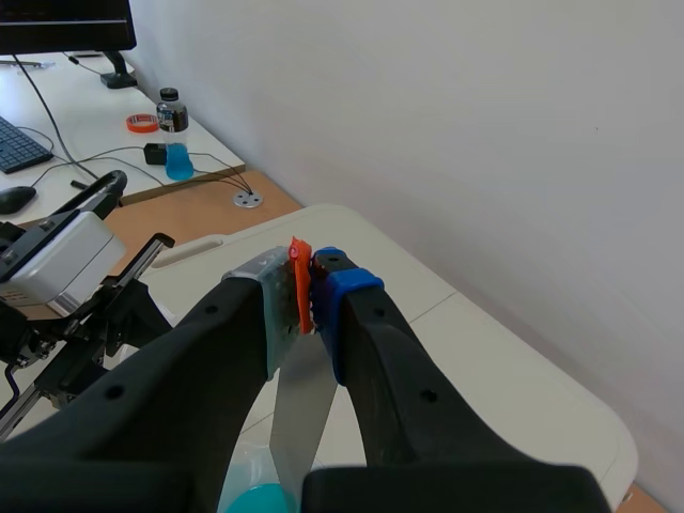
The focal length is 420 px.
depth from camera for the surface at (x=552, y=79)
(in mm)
Its depth is about 534 mm.
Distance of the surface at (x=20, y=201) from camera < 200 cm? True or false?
True
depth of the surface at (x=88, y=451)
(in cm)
That's 5.3 cm.
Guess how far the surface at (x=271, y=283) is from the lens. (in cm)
I'd estimate 10.8 cm.
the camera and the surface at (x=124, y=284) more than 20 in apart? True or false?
False
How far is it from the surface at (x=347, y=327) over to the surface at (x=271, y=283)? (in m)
About 0.024 m apart.
